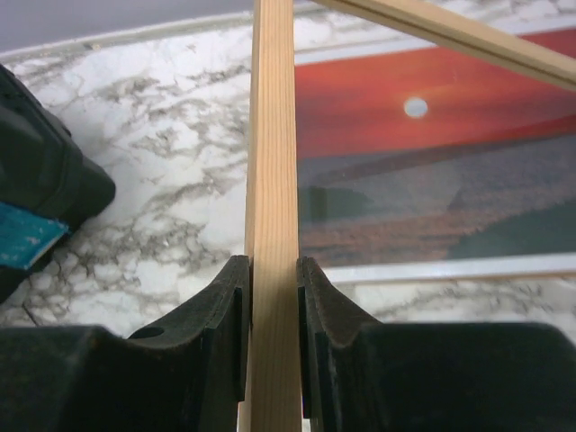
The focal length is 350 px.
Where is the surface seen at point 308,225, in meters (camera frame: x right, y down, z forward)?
(0.021, 0.009, 0.410)

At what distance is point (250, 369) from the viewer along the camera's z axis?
0.393 ft

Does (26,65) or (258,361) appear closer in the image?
(258,361)

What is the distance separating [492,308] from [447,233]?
88 millimetres

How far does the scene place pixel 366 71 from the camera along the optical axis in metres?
0.45

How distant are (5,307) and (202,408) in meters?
0.52

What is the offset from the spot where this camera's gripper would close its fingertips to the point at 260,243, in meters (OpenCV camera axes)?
(-0.006, -0.009, -0.007)

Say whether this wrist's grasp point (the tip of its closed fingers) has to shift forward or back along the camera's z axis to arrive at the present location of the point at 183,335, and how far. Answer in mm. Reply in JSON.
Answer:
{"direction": "back", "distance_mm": 81}

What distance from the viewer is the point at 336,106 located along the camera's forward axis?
1.446 feet

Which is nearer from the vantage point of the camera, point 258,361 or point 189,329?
point 189,329

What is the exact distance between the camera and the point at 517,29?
1.413ft

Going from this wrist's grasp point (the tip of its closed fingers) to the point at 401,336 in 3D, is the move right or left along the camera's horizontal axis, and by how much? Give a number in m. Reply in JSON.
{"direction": "right", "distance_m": 0.017}

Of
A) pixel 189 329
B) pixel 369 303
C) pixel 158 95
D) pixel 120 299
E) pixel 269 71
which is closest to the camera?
pixel 189 329

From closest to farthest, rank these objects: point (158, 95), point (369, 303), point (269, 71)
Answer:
point (269, 71), point (369, 303), point (158, 95)

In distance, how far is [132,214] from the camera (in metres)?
0.45

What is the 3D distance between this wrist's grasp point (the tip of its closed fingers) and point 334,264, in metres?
0.25

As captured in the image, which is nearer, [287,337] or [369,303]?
[287,337]

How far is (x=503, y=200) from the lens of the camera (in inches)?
15.09

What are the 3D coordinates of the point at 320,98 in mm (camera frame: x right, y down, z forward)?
(38, -151, 447)

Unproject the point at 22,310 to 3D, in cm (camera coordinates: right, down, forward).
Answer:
(-34.1, 11.7, 44.5)

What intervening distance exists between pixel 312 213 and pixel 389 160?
10.9 centimetres

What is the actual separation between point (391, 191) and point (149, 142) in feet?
1.05

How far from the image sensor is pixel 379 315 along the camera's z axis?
1.241 ft

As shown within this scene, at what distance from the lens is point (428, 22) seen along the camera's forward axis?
23.0 cm

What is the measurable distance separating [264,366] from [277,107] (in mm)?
112

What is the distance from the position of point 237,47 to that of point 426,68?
254mm

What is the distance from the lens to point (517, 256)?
36.7 cm
